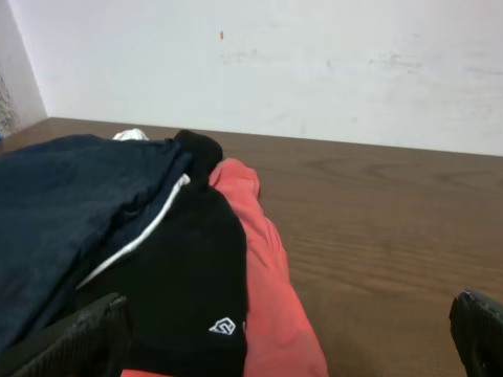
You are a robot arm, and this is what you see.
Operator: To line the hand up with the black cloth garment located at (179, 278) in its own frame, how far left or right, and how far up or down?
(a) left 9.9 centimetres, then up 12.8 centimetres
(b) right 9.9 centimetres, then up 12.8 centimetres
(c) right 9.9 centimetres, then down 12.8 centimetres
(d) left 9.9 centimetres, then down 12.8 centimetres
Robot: d
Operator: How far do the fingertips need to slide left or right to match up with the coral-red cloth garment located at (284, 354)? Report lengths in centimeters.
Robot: left 0.6 centimetres
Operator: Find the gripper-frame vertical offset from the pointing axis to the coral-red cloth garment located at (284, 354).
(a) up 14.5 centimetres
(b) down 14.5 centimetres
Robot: b
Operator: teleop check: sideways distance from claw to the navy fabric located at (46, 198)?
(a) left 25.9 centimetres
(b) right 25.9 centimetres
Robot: a
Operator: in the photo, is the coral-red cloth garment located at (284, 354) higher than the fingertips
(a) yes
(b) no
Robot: b
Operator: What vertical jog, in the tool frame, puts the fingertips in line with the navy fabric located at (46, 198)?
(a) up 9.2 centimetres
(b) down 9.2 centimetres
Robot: b
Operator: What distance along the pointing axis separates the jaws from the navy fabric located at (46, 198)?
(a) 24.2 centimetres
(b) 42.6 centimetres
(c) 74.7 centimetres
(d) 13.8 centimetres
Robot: a
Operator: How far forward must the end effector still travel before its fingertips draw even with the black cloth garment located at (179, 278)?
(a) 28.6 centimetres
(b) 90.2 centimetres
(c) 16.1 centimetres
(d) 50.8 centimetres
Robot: c
